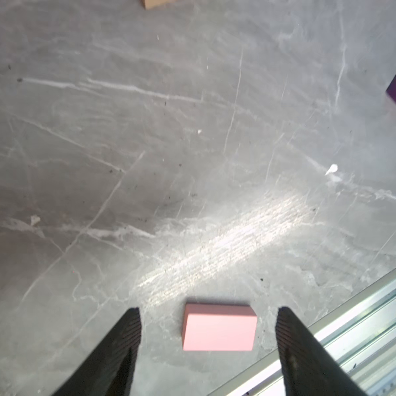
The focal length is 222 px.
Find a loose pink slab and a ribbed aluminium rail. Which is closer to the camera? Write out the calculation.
Loose pink slab: at (219, 327), depth ≈ 18.3 cm
Ribbed aluminium rail: at (380, 325), depth ≈ 23.6 cm
Depths: 18.3 < 23.6
Answer: loose pink slab
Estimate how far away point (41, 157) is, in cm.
15.9
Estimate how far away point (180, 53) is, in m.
0.17
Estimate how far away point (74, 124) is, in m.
0.16
